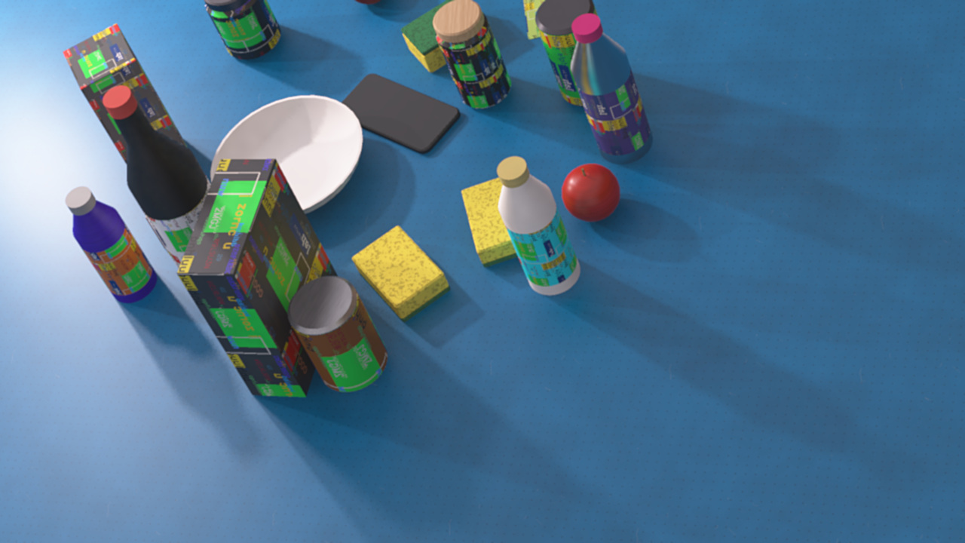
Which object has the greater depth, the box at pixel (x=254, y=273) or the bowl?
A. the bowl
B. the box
A
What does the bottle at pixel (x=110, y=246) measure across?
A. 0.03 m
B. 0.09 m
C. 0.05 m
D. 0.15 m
C
